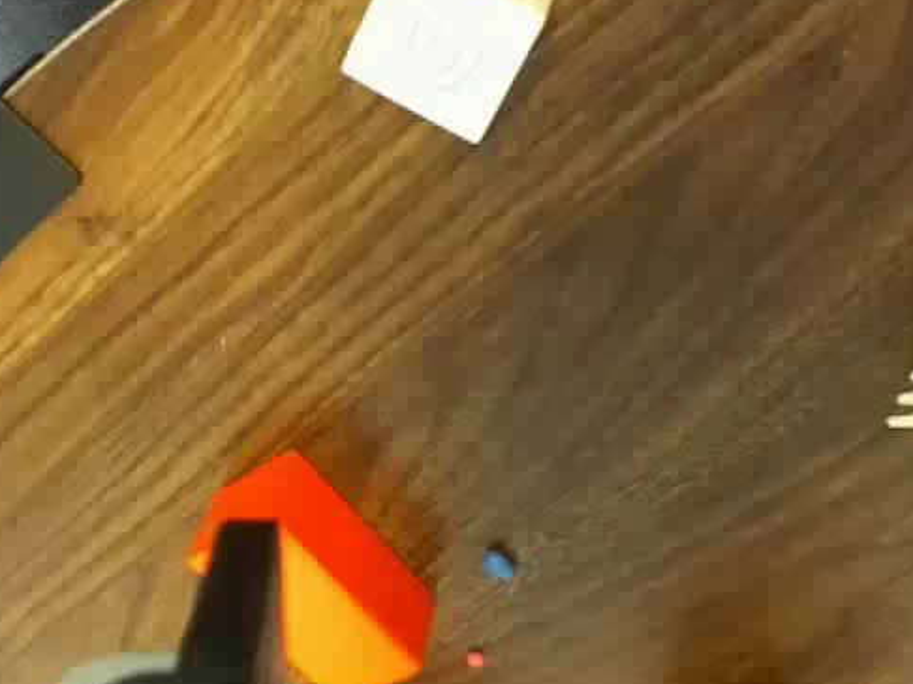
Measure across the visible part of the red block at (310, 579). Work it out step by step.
Physical size: about 6.9 cm
Edge pixels: (224, 486), (406, 682)
Size in pixels = sqrt((406 - 224)^2 + (682 - 486)^2) = 267 px
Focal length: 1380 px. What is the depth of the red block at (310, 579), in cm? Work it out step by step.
Depth = focal length * physical size / size in pixels = 1380 * 6.9 / 267 = 35.7 cm
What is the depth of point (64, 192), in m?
0.321
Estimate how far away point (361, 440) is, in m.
0.353
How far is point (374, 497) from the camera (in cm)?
36.2
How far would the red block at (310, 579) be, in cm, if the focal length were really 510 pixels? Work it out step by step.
Depth = focal length * physical size / size in pixels = 510 * 6.9 / 267 = 13.2 cm
